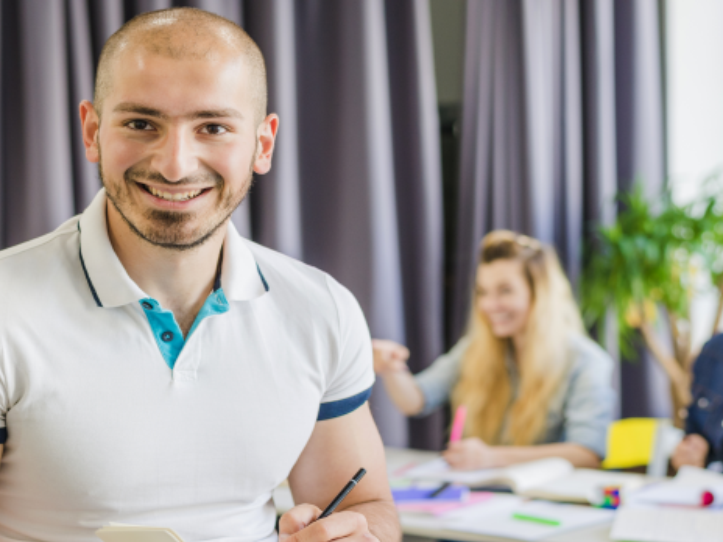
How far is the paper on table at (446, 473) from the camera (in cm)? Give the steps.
Edges: (405, 471), (494, 481)
Actual size across the line of sight ≈ 20.8 cm
Size in the image = sqrt((494 - 405)^2 + (481 - 471)^2) = 90 px
Focal length ≈ 1110 px
Depth = focal length * actual size / size in the image = 1110 * 20.8 / 90 = 256.5 cm
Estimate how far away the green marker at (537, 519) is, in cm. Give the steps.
Edges: (512, 514), (560, 524)
Actual size across the line of sight ≈ 9.9 cm
Size in the image = sqrt((560 - 512)^2 + (524 - 514)^2) = 49 px
Depth = focal length * actual size / size in the image = 1110 * 9.9 / 49 = 224.3 cm
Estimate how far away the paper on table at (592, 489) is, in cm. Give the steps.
Edges: (521, 493), (648, 479)
Actual size across the line of sight ≈ 28.7 cm
Size in the image = sqrt((648 - 521)^2 + (493 - 479)^2) = 128 px
Depth = focal length * actual size / size in the image = 1110 * 28.7 / 128 = 248.9 cm
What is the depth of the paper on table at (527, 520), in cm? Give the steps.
Edges: (441, 518), (614, 511)
Actual size across the line of sight ≈ 35.2 cm
Size in the image = sqrt((614 - 441)^2 + (518 - 511)^2) = 173 px
Depth = focal length * actual size / size in the image = 1110 * 35.2 / 173 = 225.8 cm
